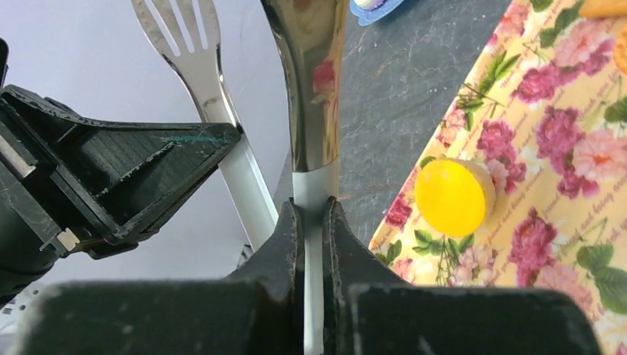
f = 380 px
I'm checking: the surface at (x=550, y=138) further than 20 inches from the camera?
No.
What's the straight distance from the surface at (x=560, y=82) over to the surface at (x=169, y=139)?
Roughly 9.8 inches.
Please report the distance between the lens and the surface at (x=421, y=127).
Roughly 14.9 inches.
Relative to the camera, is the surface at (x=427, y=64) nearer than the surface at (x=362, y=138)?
Yes.
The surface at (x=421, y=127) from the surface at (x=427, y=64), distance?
Roughly 2.9 inches.
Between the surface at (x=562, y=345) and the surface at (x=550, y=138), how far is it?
Roughly 9.9 inches.
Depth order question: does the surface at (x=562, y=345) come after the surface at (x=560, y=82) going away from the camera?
No.
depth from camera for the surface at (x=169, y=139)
Roughly 8.4 inches.
